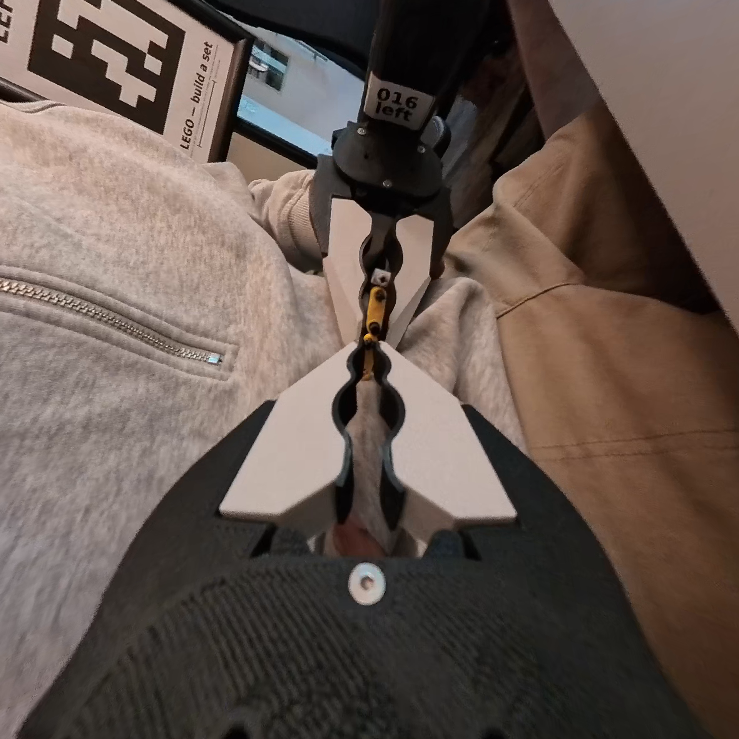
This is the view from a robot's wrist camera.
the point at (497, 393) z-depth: 16.0 cm.
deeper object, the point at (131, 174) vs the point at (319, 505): The point at (131, 174).
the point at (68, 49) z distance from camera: 41.4 cm.
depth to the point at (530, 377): 17.0 cm.
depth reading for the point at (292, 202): 30.1 cm.
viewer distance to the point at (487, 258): 23.2 cm.
